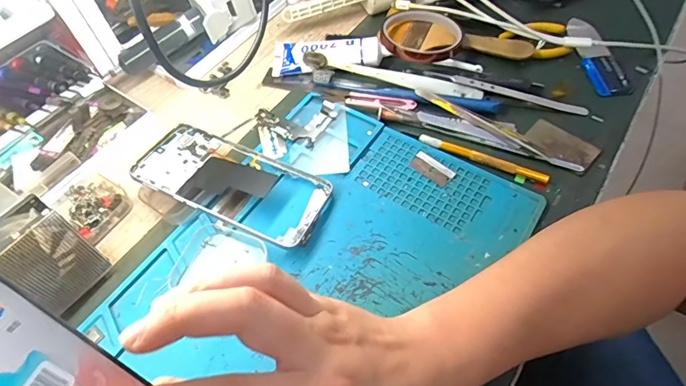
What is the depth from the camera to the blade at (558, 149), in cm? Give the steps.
Edge pixels: (527, 131), (591, 164)
Real size parallel to the image plane ~ 6.5 cm
Apparent size = sqrt((591 - 527)**2 + (164 - 131)**2) = 72 px
Focal length ~ 440 px
Distance = focal length * real size / apparent size = 440 * 6.5 / 72 = 39.7 cm
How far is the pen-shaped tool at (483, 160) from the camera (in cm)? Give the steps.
Edge pixels: (419, 137), (549, 181)
Real size parallel to the image plane ~ 12.3 cm
Apparent size = sqrt((549 - 419)**2 + (181 - 137)**2) = 137 px
Distance = focal length * real size / apparent size = 440 * 12.3 / 137 = 39.5 cm
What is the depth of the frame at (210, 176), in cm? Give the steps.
Edge pixels: (147, 150), (317, 220)
Real size parallel to the image plane ~ 16.0 cm
Apparent size = sqrt((317 - 147)**2 + (220 - 150)**2) = 184 px
Distance = focal length * real size / apparent size = 440 * 16.0 / 184 = 38.3 cm
